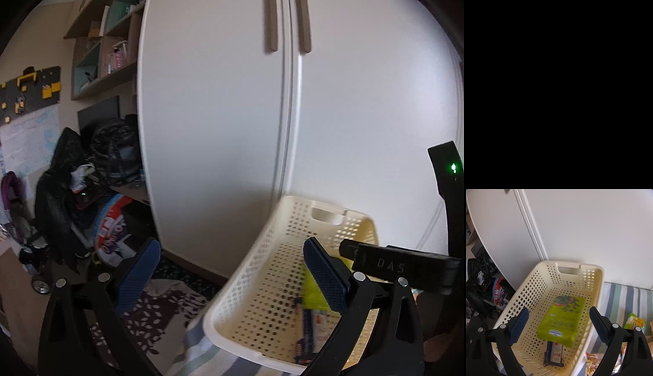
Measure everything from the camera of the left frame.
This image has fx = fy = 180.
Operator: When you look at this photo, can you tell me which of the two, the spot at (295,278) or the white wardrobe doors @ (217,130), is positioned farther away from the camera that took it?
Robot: the white wardrobe doors @ (217,130)
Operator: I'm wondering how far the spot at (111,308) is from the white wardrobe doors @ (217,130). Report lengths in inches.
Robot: 14.7 inches
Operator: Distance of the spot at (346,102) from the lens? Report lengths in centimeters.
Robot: 23.8 centimeters
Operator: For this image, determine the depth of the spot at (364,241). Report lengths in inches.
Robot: 9.4 inches
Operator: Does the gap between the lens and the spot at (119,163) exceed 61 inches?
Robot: no
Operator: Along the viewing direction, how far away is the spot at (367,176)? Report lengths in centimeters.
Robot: 27.1 centimeters
